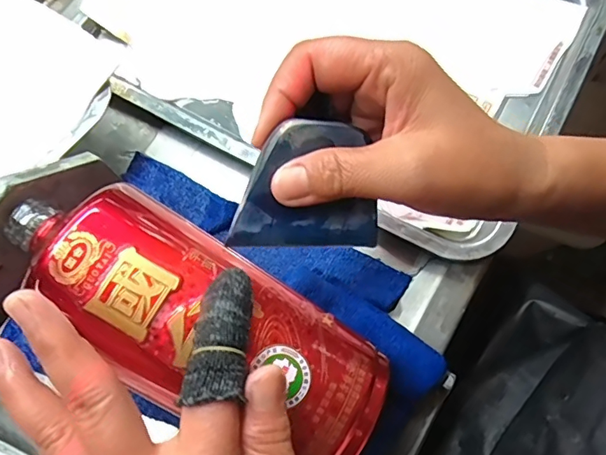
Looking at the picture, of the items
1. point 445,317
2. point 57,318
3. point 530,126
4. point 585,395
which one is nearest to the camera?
point 57,318

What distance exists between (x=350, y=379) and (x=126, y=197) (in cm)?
14.1

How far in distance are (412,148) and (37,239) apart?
0.604 feet

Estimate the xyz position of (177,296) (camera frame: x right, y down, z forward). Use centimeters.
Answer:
(-5.4, 3.0, 20.9)

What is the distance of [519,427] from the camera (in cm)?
27.8

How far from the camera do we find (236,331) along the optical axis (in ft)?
0.639

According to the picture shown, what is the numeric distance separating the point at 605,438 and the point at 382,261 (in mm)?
165

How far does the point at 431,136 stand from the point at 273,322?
0.350 feet

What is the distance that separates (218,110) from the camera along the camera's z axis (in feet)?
1.250

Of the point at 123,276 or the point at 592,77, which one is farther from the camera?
the point at 592,77

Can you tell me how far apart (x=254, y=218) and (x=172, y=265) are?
0.042 meters

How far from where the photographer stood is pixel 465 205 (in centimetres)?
20.8

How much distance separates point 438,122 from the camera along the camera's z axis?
19.8cm

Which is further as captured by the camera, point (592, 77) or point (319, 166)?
point (592, 77)

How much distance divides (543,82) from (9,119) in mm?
400

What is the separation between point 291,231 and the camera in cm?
22.5

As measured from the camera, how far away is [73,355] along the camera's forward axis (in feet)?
0.584

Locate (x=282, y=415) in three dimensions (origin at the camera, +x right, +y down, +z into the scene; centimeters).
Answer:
(-0.8, 7.5, 19.2)

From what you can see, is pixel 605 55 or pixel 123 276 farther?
pixel 605 55

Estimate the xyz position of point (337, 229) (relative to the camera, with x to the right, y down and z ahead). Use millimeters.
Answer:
(17, 1, 235)

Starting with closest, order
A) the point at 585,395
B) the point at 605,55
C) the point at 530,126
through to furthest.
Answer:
1. the point at 585,395
2. the point at 530,126
3. the point at 605,55

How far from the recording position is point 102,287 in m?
0.205

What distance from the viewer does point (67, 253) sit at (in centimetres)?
20.5
